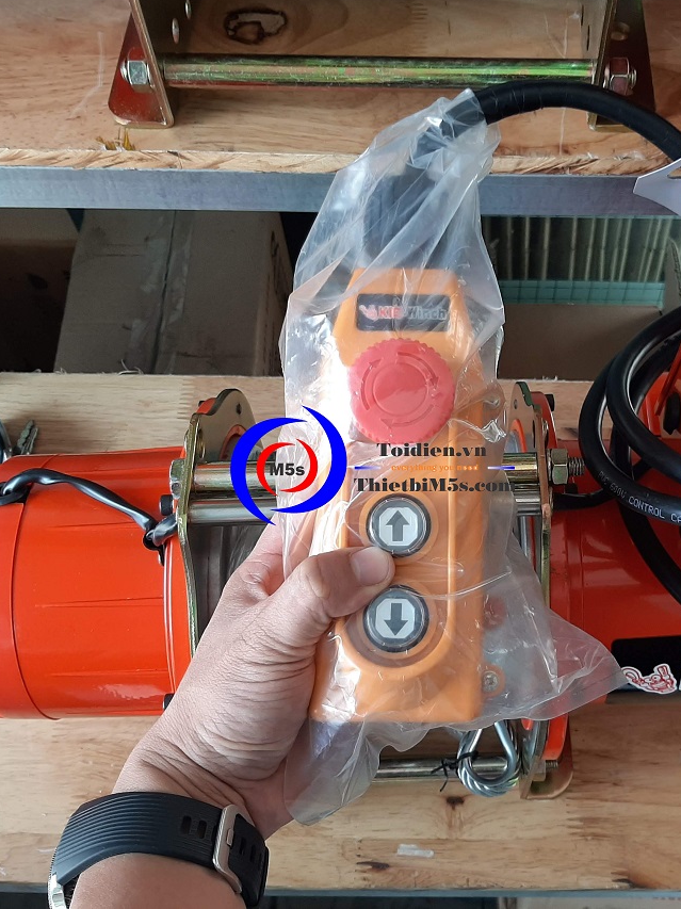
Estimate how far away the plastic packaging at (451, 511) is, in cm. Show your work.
Opposite edges: (409, 115), (547, 719)
Real span ≈ 25.2 cm
Span in pixels = √((547 − 409)² + (719 − 115)²) = 620 px
Focal length ≈ 960 px
Distance from the camera = focal length × real span ÷ span in pixels = 960 × 25.2 ÷ 620 = 39.0 cm
